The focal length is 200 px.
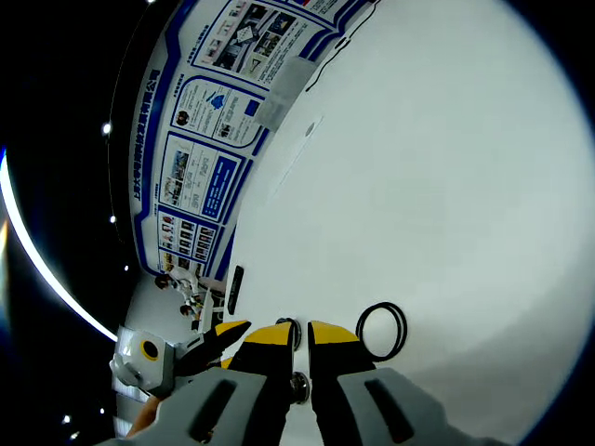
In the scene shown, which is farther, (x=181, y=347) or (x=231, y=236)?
(x=231, y=236)

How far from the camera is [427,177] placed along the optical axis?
0.126 m

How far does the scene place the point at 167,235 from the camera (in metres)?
2.834

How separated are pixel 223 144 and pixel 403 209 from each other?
232.8 centimetres

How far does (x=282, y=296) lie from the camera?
286 mm

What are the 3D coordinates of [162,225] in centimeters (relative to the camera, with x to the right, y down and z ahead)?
(-230.3, -8.6, 267.3)

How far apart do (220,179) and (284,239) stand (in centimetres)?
232.7

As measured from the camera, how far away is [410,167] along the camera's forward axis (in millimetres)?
144

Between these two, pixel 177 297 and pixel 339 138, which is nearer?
pixel 339 138

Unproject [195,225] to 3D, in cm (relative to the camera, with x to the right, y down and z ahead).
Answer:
(-165.9, -8.2, 277.8)

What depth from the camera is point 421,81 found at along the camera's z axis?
0.464ft

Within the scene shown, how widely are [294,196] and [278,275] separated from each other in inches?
6.05

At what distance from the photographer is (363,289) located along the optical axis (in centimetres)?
15.5

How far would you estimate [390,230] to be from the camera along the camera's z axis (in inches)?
5.84

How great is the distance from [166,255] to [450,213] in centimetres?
410.6

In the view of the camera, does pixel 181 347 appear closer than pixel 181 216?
Yes

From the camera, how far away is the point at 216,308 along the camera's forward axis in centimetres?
185.1

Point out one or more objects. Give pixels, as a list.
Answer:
- ring (386, 305)
